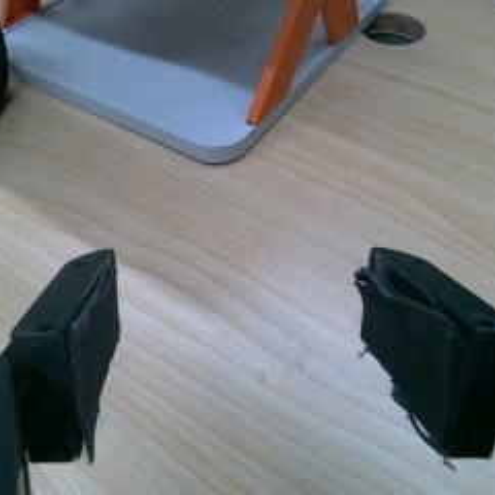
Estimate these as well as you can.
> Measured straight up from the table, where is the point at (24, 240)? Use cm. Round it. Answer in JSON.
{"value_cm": 0}
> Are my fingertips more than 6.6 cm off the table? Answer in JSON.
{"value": true}
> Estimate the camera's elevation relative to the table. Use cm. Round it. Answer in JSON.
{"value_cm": 19}
